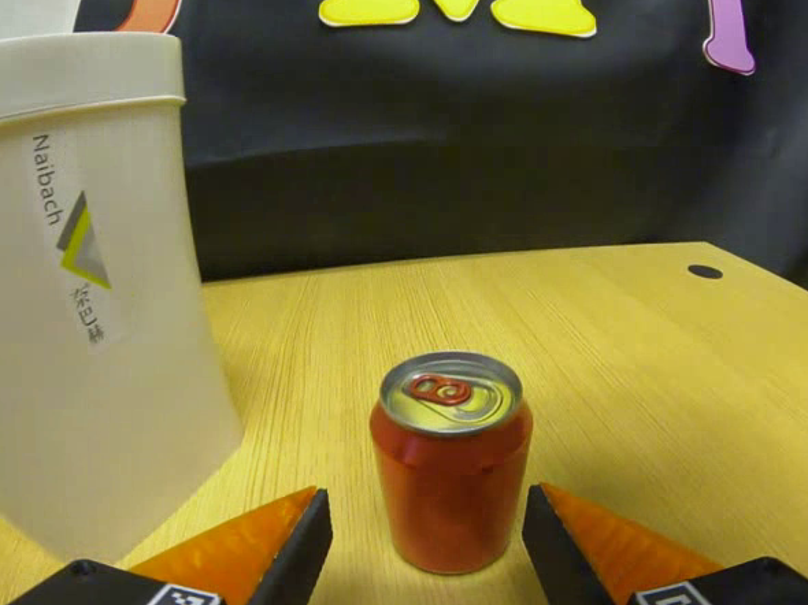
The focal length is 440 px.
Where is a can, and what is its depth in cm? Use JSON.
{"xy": [453, 422], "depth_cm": 13.7}
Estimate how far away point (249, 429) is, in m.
0.285
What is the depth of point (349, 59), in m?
0.387
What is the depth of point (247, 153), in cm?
41.7
